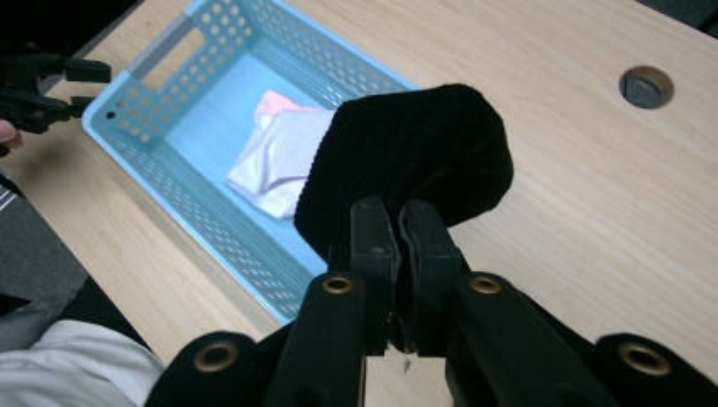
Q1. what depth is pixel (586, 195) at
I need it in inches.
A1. Around 13.5 in

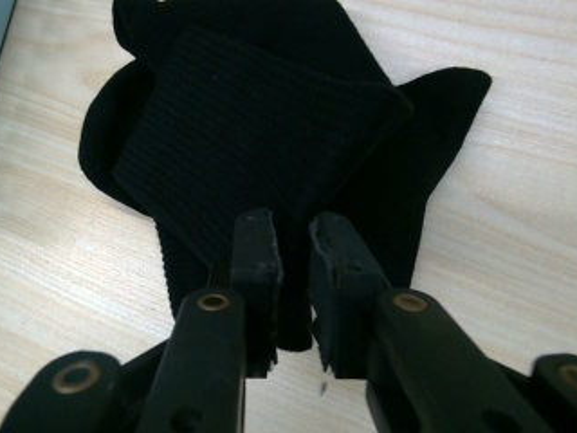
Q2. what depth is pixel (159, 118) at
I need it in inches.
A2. Around 5.7 in

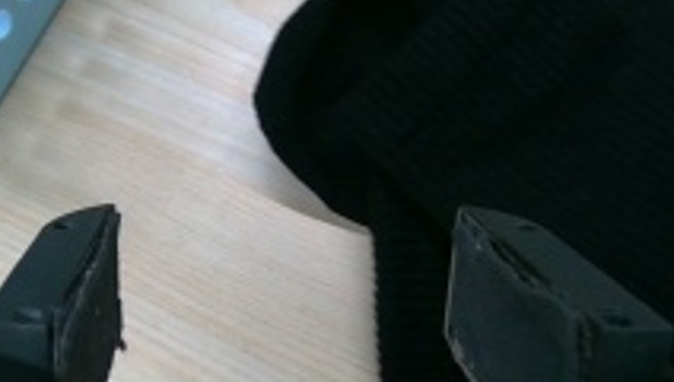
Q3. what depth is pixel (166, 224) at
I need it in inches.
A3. Around 7.7 in

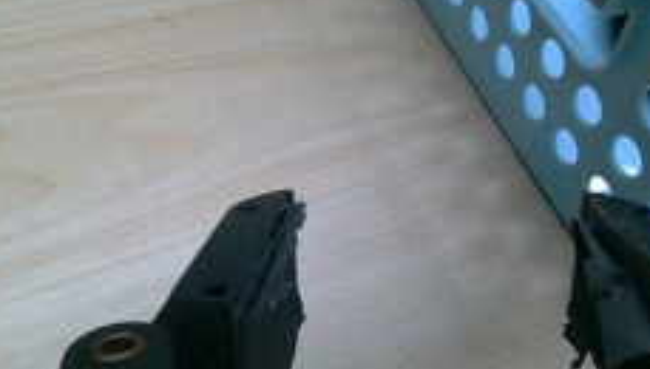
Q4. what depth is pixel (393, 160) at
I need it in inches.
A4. Around 7.0 in

